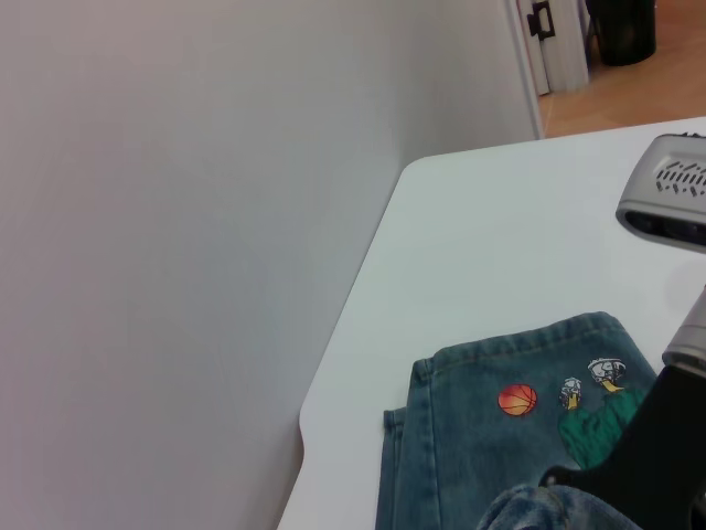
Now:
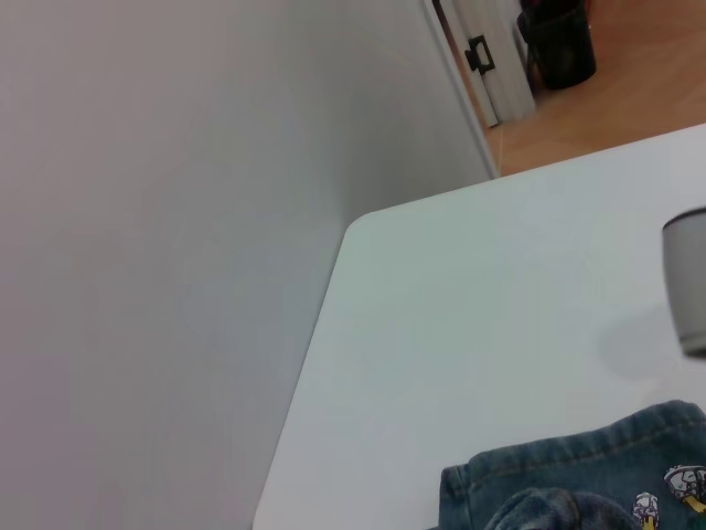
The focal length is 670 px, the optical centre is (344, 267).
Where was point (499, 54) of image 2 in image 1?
[560, 22]
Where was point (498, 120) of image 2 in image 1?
[549, 89]
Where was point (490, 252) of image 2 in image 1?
[537, 205]
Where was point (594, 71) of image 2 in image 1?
[652, 52]
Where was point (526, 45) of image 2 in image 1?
[589, 17]
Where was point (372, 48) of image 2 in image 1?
out of view
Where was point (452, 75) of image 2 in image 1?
[515, 37]
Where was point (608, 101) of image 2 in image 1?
[662, 83]
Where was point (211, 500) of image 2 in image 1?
[269, 381]
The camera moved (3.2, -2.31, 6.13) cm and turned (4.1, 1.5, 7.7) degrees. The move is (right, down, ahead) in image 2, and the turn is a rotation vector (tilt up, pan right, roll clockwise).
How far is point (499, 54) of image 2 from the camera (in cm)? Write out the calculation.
Same point in image 1: (560, 22)
Lens distortion: small
Without the rotation = (560, 22) rotated by (-4.1, -1.5, -7.7) degrees = (505, 52)
Parallax in x = 505 - 499 = 6 px, too small to triangulate
Estimated depth ~ 192.0 cm
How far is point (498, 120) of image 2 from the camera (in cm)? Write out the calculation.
Same point in image 1: (549, 89)
Lens distortion: small
Without the rotation = (549, 89) rotated by (-4.1, -1.5, -7.7) degrees = (505, 117)
Parallax in x = 505 - 498 = 7 px, too small to triangulate
Estimated depth ~ 205.3 cm
